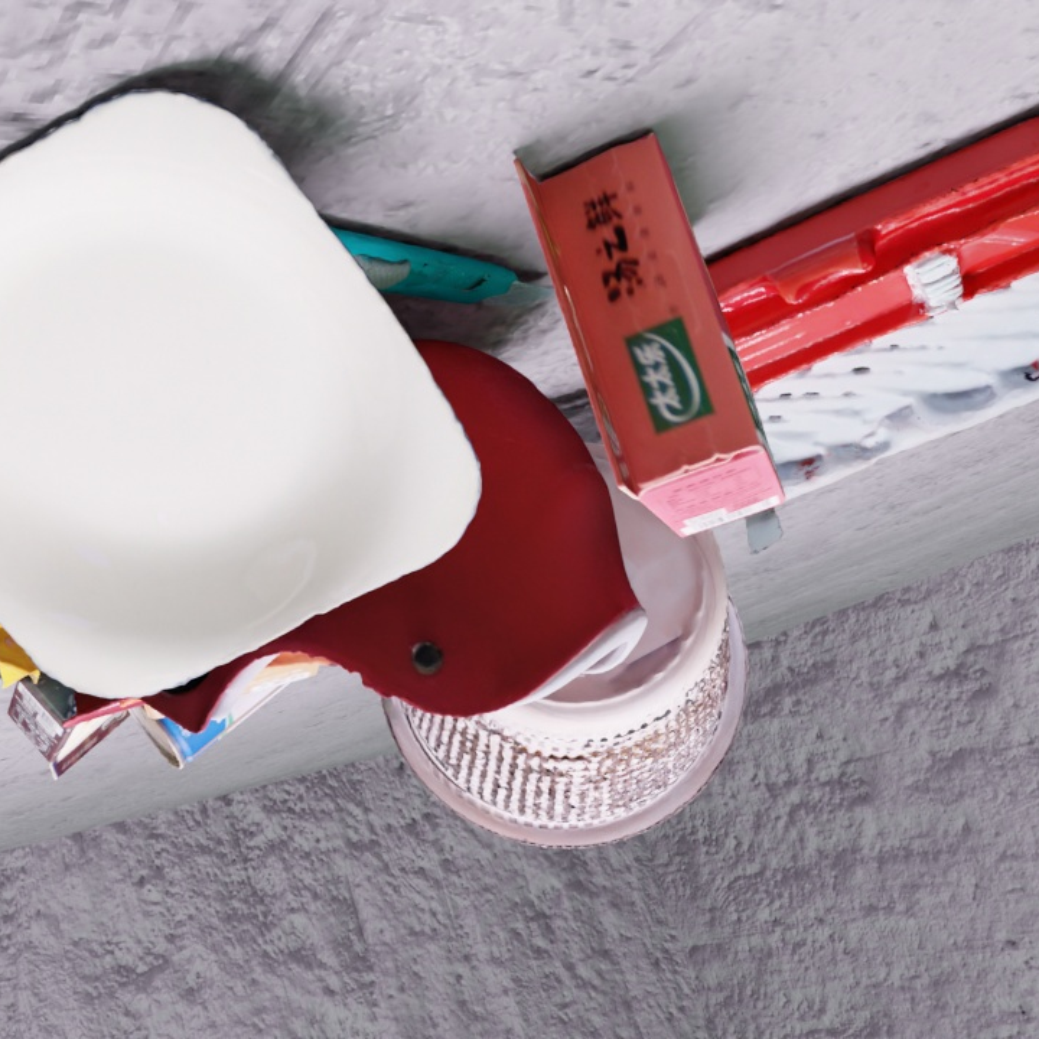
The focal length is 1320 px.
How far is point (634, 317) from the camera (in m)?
0.428
